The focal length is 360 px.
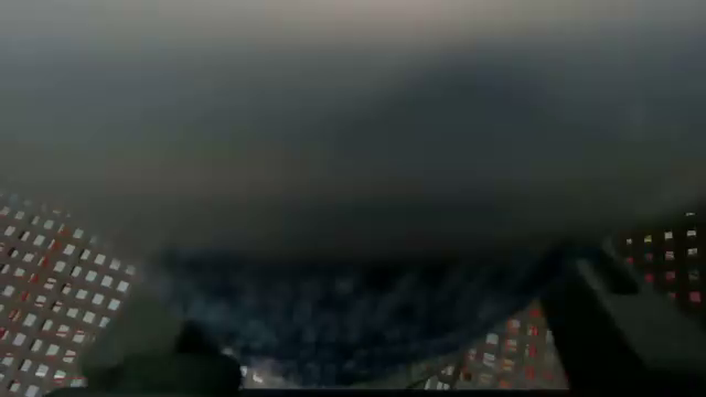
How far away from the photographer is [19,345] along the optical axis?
219 millimetres

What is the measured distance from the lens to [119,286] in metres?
0.231

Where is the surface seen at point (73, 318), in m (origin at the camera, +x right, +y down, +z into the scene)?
(-0.177, 0.073, 0.225)

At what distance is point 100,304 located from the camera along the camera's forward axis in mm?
227

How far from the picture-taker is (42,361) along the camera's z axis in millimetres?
218

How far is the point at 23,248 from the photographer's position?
9.18 inches

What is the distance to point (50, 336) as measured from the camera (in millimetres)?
222

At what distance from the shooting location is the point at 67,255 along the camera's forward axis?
0.232 meters

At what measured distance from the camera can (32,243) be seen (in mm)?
234

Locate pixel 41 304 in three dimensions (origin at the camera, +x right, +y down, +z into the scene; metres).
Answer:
(-0.199, 0.065, 0.227)

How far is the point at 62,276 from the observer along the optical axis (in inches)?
9.05

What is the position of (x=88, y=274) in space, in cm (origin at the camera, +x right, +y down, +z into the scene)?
(-17.2, 4.6, 23.1)
